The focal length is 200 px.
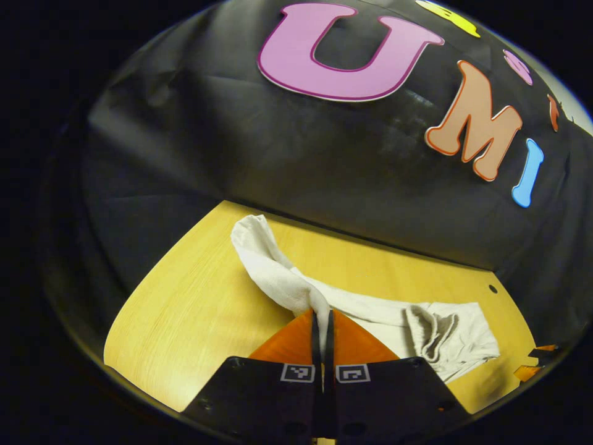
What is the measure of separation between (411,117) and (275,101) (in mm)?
257

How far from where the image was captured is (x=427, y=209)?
0.40m

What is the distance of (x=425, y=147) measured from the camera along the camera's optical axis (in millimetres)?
309

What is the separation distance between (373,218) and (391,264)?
0.463 feet

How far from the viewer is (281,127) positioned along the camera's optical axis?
13.34 inches

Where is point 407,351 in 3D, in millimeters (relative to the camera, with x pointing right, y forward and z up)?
(170, 217, -240)

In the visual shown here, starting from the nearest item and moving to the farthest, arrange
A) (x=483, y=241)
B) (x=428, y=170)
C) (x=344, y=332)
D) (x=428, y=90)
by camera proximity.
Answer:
(x=344, y=332) → (x=428, y=90) → (x=428, y=170) → (x=483, y=241)

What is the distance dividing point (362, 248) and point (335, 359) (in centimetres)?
42.9

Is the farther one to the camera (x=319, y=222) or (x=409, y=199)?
(x=319, y=222)

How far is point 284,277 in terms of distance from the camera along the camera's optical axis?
17.9 centimetres

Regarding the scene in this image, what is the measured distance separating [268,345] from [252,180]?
39.7 cm

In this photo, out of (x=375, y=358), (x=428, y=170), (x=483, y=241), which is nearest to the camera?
(x=375, y=358)

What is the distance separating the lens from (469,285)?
40.3 centimetres

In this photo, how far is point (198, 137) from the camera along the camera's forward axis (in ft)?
1.18

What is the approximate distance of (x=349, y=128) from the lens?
319 millimetres

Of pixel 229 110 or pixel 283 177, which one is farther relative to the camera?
pixel 283 177

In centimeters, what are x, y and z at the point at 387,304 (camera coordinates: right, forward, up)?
(16.2, 30.5, -17.2)

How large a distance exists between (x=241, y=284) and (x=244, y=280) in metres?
0.01

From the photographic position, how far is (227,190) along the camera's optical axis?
18.17 inches

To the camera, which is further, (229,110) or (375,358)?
(229,110)

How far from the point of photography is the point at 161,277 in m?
0.27

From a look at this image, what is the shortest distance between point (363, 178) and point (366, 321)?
0.31 metres

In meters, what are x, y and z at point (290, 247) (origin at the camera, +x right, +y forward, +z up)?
(-0.013, 0.423, -0.061)
